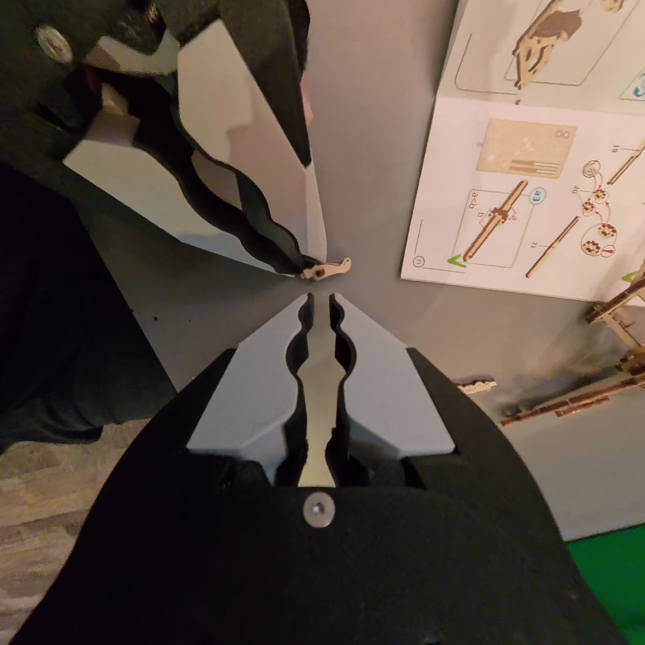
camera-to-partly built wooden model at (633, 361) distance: 5.4 inches
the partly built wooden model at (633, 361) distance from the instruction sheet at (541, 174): 4.2 inches
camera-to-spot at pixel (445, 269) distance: 6.1 inches
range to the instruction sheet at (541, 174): 5.4 inches
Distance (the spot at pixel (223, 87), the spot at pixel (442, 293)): 5.5 inches
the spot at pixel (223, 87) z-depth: 2.8 inches
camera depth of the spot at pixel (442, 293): 6.3 inches
